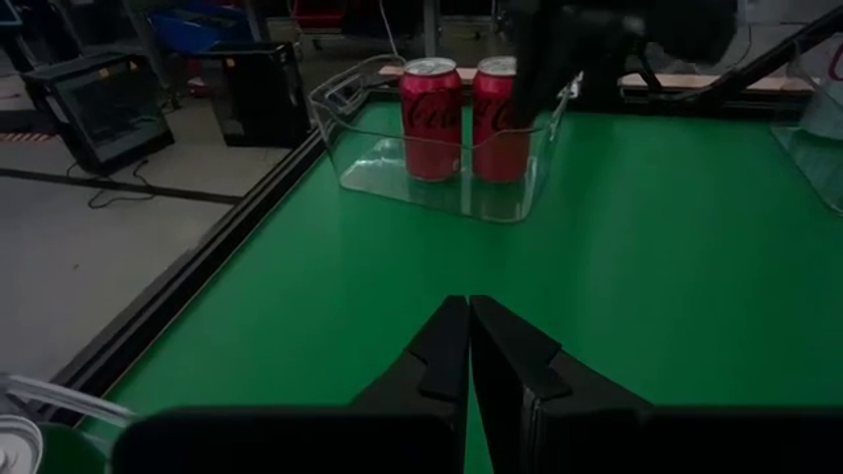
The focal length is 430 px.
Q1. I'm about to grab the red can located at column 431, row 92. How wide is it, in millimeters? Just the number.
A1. 63

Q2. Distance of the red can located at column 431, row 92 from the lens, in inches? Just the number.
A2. 17.0

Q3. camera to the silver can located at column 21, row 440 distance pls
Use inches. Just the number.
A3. 5.8

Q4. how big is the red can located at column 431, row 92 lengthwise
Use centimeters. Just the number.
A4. 13.3

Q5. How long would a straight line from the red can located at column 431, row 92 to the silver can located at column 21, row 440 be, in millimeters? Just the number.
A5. 388

